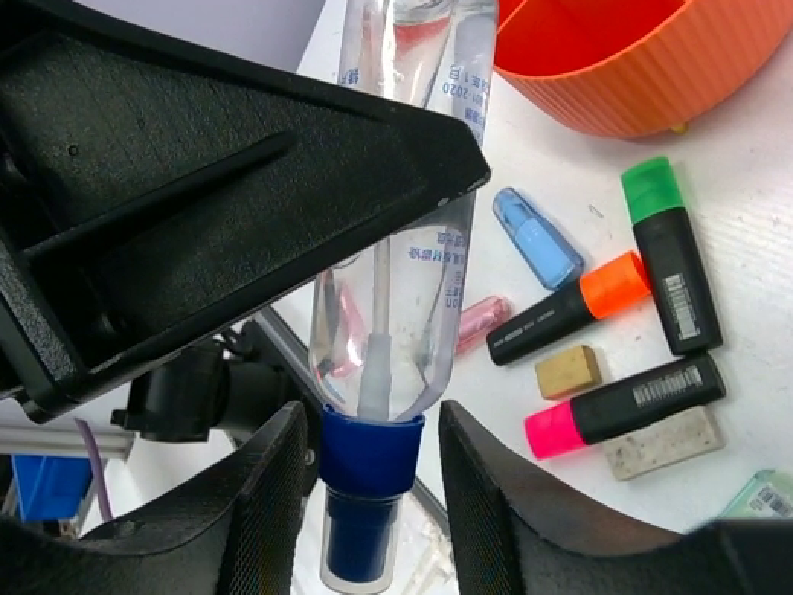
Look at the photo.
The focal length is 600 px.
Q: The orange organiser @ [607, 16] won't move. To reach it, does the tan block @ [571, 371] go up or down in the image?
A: up
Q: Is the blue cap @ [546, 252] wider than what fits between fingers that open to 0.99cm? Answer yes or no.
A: yes
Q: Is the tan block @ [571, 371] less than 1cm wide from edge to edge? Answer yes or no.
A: no
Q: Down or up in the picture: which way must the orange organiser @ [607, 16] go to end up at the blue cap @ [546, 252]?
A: down
